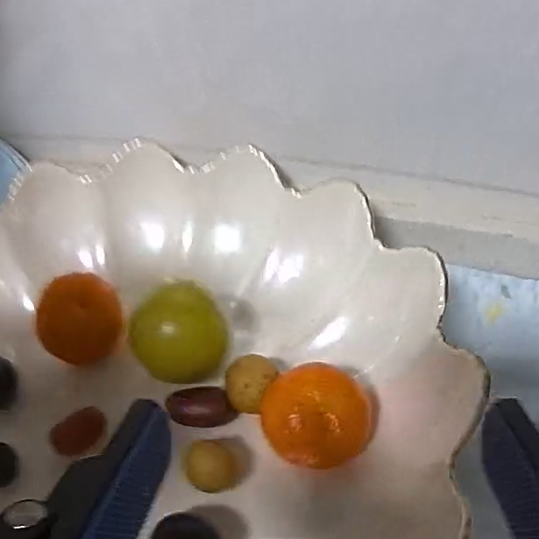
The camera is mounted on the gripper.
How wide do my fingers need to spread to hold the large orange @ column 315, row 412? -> 4.4 centimeters.
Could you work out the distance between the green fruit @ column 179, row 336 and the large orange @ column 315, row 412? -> 7.0 centimeters.
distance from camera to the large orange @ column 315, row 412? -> 20.7 centimeters.
